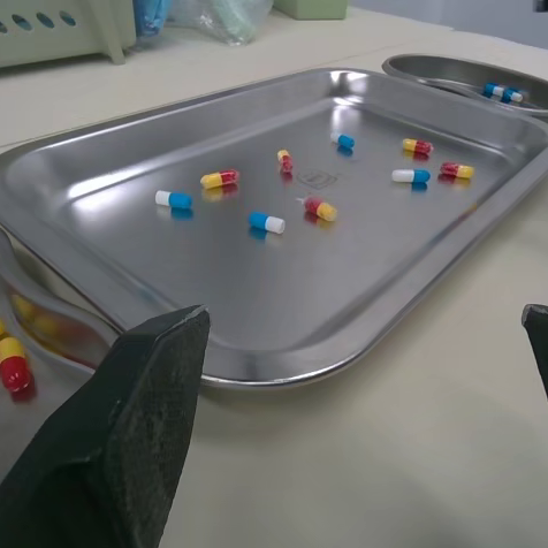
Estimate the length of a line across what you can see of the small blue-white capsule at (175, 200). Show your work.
Real size ≈ 2.0 cm
Edges: (155, 197), (191, 203)
Apparent size = √((191 − 155)² + (203 − 197)²) = 36 px
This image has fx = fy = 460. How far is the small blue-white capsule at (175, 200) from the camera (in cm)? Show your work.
Depth = focal length × real size / apparent size = 460 × 2.0 / 36 = 25.6 cm
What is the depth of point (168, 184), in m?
0.255
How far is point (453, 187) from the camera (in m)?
0.279
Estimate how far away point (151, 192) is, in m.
0.247
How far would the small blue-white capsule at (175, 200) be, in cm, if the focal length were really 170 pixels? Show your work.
Depth = focal length × real size / apparent size = 170 × 2.0 / 36 = 9.4 cm
